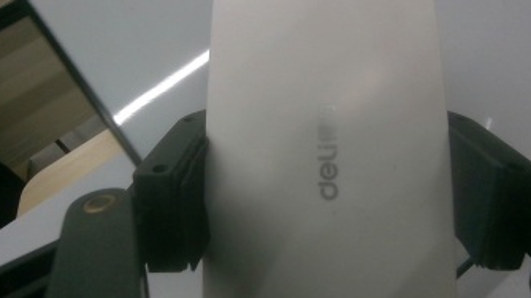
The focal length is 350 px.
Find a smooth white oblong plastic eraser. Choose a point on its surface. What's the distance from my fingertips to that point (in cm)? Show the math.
Where the fingertips would meet: pixel (318, 133), depth: about 11.4 cm
Smooth white oblong plastic eraser: pixel (328, 191), depth: about 7.9 cm
Ahead = object depth - fingertip depth = 7.9 - 11.4 = -3.5 cm
Right of the fingertips: about 0.0 cm
Down from the fingertips: about 1.1 cm
Distance = sqrt(ahead^2 + right^2 + down^2) = sqrt((-3.5)^2 + 0.0^2 + 1.1^2) = 3.7 cm
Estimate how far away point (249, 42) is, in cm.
8.8
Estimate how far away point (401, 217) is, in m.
0.08
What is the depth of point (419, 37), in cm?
8.8
